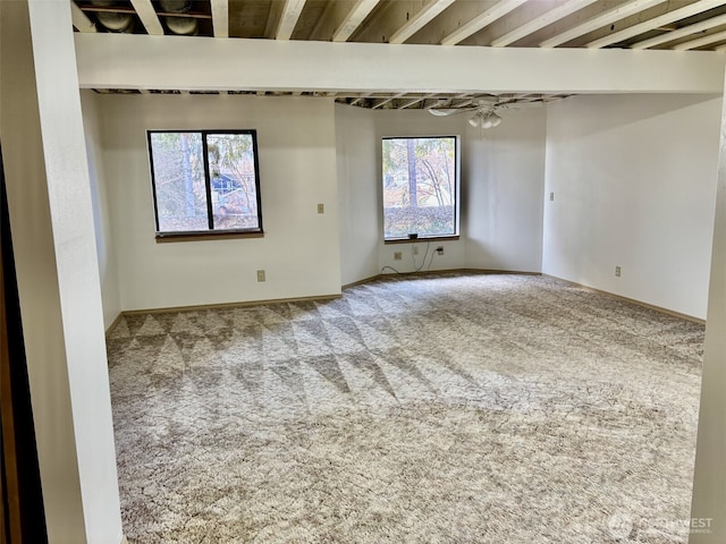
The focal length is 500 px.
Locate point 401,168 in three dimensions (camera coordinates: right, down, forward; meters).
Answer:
(0.55, -1.50, 7.16)

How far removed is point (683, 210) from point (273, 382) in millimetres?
4052

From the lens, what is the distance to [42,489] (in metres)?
1.35

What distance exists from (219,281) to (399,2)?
11.4 feet

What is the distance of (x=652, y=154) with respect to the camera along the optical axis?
4.93 metres

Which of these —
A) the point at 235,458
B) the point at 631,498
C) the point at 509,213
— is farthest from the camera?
the point at 509,213

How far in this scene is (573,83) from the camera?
153 inches

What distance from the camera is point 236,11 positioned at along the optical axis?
3555 millimetres

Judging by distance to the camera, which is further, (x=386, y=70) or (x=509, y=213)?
(x=509, y=213)

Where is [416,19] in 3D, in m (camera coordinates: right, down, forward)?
(0.32, -1.52, 2.99)

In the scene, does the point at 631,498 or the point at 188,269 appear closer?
the point at 631,498

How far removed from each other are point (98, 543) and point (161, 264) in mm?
4056

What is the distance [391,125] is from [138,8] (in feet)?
15.1

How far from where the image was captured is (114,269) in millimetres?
5129

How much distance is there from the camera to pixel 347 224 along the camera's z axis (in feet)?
21.0

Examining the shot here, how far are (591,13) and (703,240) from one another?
2.52m

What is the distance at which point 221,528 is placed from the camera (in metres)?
2.03

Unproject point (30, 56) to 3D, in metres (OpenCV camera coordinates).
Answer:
(-0.85, -0.55, 1.26)

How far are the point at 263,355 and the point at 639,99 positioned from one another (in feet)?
14.6

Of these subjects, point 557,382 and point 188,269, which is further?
point 188,269

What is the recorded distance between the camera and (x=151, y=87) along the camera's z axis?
3314 mm

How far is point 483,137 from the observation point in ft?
23.4

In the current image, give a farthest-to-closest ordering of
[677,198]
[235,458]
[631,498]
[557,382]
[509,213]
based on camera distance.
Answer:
[509,213], [677,198], [557,382], [235,458], [631,498]
